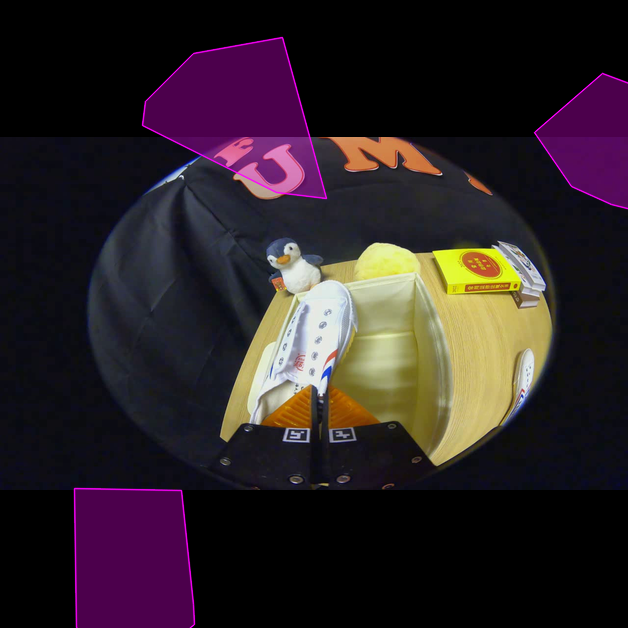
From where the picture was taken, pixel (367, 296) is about 9.8 in away.
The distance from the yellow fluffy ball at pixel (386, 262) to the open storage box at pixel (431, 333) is 9.0 in.
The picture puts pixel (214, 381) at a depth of 24.6 in.
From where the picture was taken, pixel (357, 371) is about 12.1 in away.
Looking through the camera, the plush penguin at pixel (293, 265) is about 17.2 in away.
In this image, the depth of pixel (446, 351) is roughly 4.6 in.
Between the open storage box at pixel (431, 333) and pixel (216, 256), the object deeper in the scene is pixel (216, 256).
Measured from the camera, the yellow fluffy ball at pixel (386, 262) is 12.3 in away.
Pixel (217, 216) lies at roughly 21.1 in from the camera.
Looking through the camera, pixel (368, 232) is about 19.9 in away.
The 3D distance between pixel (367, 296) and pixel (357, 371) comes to 6.9 in.
